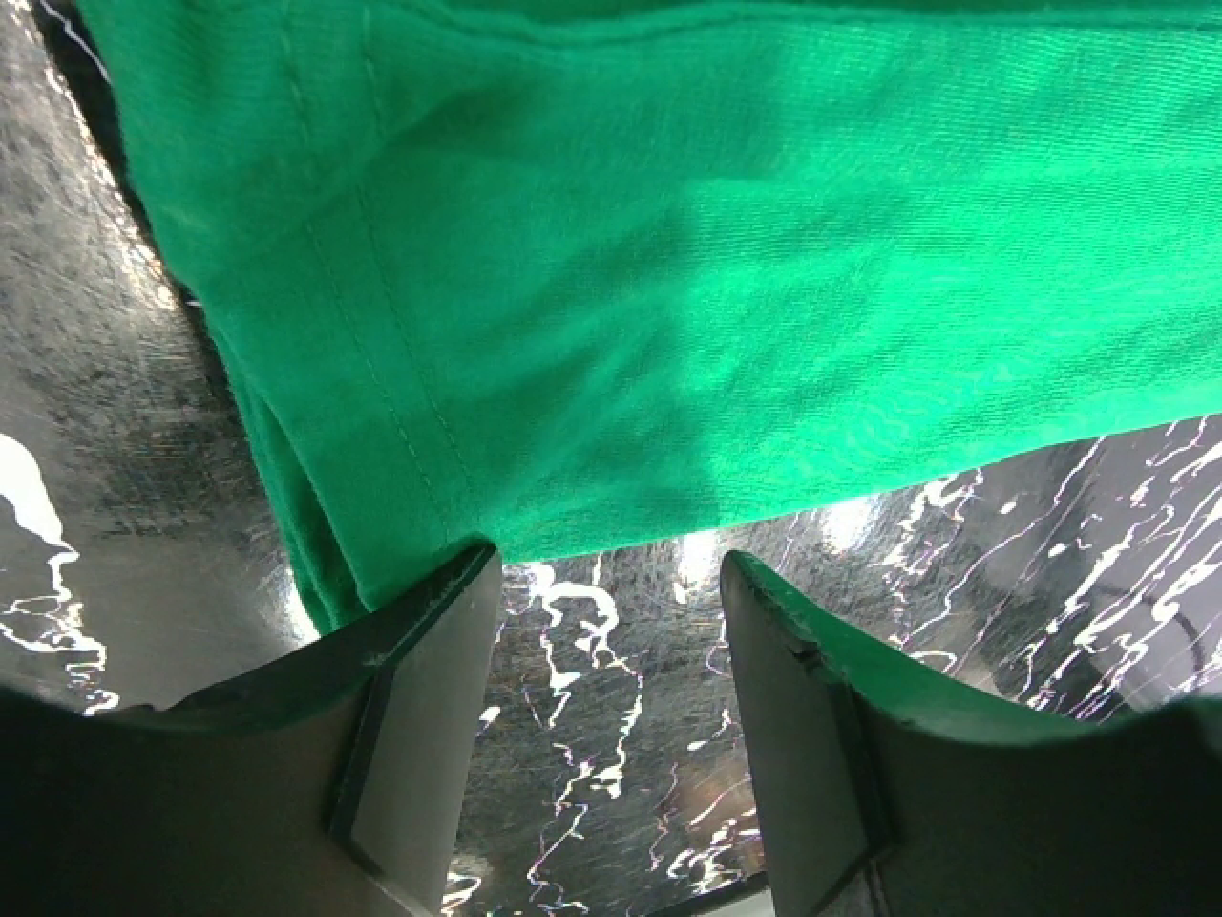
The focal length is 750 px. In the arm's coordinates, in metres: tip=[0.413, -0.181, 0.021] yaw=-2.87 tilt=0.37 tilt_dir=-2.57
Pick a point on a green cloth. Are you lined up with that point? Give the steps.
Green cloth: pixel (558, 277)
Spot straight below the gripper: (601, 555)
Gap right in the picture ≈ -0.007 m
Gap up in the picture ≈ 0.064 m
Picture right, in the arm's axes = (cos(yaw), sin(yaw)) = (cos(-2.87), sin(-2.87)) = (-0.963, -0.268)
Picture up, in the arm's axes = (-sin(yaw), cos(yaw)) = (0.268, -0.963)
Move = gap right × picture right + gap up × picture up = -0.007 × (-0.963, -0.268) + 0.064 × (0.268, -0.963) = (0.024, -0.060) m
Target = tip + move = (0.413, -0.181) + (0.024, -0.060) = (0.437, -0.241) m
Distance to move = √(0.024² + (-0.060)²) = 0.065 m
Lined up (within 0.02 m)? 0.065 ≥ 0.02, so no
